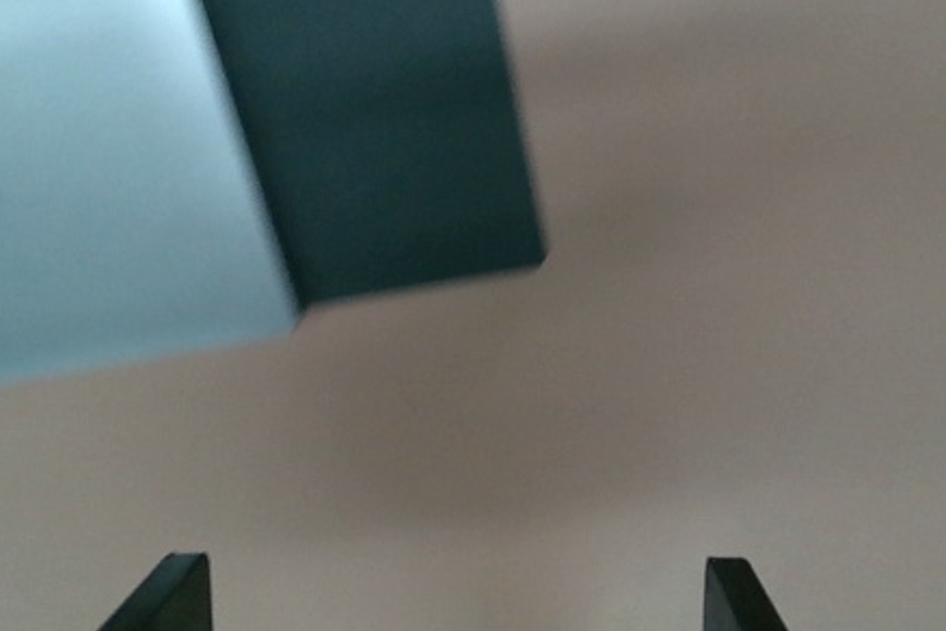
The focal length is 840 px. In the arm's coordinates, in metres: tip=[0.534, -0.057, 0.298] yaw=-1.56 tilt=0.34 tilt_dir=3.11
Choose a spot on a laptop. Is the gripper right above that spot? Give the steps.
Laptop: pixel (42, 206)
Where the gripper would land: (500, 137)
Gap right in the picture ≈ -0.243 m
Gap up in the picture ≈ -0.029 m
Picture right, in the arm's axes = (cos(yaw), sin(yaw)) = (cos(-1.56), sin(-1.56)) = (0.011, -1.000)
Picture up, in the arm's axes = (-sin(yaw), cos(yaw)) = (1.000, 0.011)
Move = gap right × picture right + gap up × picture up = -0.243 × (0.011, -1.000) + (-0.029) × (1.000, 0.011) = (-0.032, 0.243) m
New position = tip + move = (0.534, -0.057) + (-0.032, 0.243) = (0.502, 0.186) m
Length of the move = √((-0.032)² + 0.243²) = 0.245 m
Lined up (within 0.02 m)? 0.245 ≥ 0.02, so no
